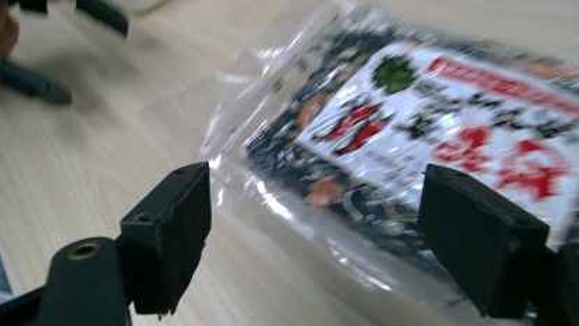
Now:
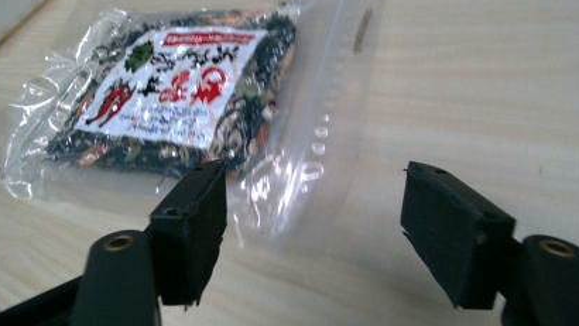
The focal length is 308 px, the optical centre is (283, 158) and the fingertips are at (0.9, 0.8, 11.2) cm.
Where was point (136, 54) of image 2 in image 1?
[388, 68]
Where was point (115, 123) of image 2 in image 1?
[360, 159]
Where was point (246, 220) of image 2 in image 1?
out of view
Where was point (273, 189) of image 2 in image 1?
out of view
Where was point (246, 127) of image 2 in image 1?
out of view
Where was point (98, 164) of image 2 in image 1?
[337, 214]
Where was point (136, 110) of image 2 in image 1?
[394, 154]
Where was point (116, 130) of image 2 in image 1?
[362, 172]
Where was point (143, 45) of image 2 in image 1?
[397, 59]
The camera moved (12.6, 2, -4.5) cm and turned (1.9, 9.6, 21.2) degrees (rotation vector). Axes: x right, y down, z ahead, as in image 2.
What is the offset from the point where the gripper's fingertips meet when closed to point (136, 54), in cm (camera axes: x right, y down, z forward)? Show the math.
Same point in image 1: (388, 68)
Lens distortion: small
Without the rotation = (388, 68) rotated by (-1.9, -9.6, -21.2) degrees = (298, 60)
Shift in x = 298 - 136 = 162 px
Pixels from centre = 298 - 283 = 15 px
Depth = (focal length * move right - pixels from centre * move ahead) / shift = (308 * 12.6 - 15 * (-4.5)) / 162 = (3880.8 - (-67.5)) / 162 = 3948.3 / 162 = 24.4 cm
Right of the camera ≈ -11.8 cm
Down from the camera ≈ -8.4 cm
Offset = (right, down, depth) - fingertips = (-11.8, -8.4, 24.4) - (0.9, 0.8, 11.2) = (-12.7, -9.2, 13.2) cm
Between the fingers? no
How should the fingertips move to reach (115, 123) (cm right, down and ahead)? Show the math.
Same point in image 1: (360, 159)
Lens distortion: small
Without the rotation = (360, 159) rotated by (-1.9, -9.6, -21.2) degrees = (305, 151)
Shift in x = 305 - 115 = 190 px
Pixels from centre = 305 - 283 = 22 px
Depth = (focal length * move right - pixels from centre * move ahead) / shift = (308 * 12.6 - 22 * (-4.5)) / 190 = (3880.8 - (-99)) / 190 = 3979.8 / 190 = 20.9 cm
Right of the camera ≈ -11.6 cm
Down from the camera ≈ -2.4 cm
Offset = (right, down, depth) - fingertips = (-11.6, -2.4, 20.9) - (0.9, 0.8, 11.2) = (-12.5, -3.2, 9.7) cm
Between the fingers? no
